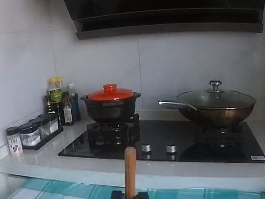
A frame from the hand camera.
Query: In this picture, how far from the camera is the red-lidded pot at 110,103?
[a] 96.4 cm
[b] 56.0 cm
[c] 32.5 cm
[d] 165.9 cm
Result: [a]
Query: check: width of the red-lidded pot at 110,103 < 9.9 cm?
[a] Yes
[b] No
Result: [b]
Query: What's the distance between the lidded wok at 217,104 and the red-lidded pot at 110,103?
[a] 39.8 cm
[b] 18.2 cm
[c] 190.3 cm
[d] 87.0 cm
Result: [a]
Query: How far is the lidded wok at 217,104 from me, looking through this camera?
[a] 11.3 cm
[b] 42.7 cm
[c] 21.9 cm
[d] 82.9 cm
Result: [d]
